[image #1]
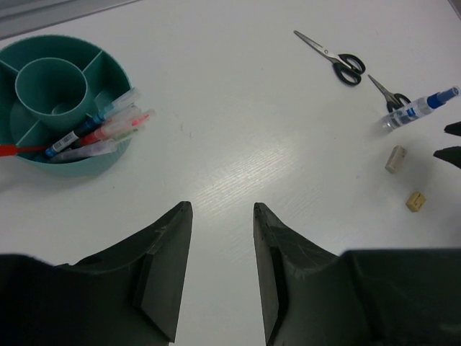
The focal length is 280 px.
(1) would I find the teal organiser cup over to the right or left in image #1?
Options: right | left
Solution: left
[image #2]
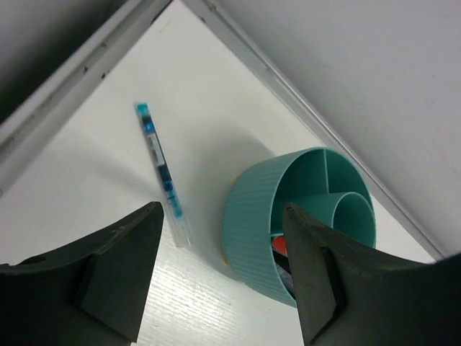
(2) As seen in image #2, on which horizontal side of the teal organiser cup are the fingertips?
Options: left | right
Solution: left
